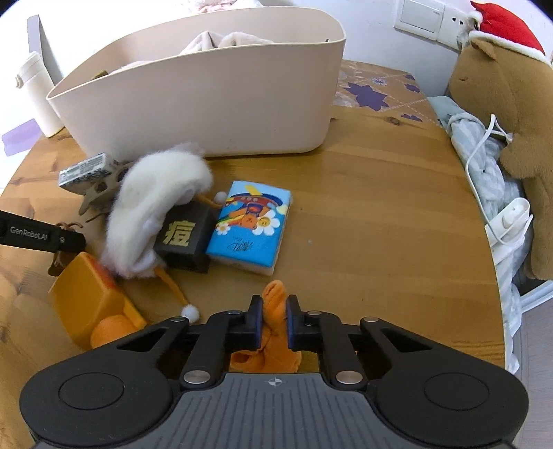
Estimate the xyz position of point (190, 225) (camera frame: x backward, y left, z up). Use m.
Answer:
(-0.166, 0.055, 0.012)

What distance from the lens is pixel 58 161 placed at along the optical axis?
265 millimetres

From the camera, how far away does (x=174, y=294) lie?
0.560 ft

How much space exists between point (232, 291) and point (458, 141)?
304mm

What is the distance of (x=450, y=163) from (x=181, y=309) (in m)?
0.294

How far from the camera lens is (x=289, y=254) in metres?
0.190

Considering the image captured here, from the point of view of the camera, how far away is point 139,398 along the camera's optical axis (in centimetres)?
4.5

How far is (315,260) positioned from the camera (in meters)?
0.187

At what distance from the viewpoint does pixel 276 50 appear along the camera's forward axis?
0.456 ft

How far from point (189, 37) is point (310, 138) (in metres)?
0.226

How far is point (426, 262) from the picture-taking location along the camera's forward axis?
181 millimetres

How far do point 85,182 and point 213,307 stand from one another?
0.165m

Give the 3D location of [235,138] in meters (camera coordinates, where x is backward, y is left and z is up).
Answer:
(-0.206, 0.032, 0.090)

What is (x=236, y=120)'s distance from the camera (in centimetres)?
18.8

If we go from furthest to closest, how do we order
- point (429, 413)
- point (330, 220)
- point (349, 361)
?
point (330, 220) > point (349, 361) > point (429, 413)

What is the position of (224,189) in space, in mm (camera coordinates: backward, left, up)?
(-218, 42, 47)

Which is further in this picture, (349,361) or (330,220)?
(330,220)

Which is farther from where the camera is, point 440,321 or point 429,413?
point 440,321

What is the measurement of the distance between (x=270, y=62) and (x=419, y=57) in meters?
0.365

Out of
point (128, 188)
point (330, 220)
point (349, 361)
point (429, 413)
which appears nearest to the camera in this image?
point (429, 413)

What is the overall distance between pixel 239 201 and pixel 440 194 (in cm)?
18.5

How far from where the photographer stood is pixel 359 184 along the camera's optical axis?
0.735 ft
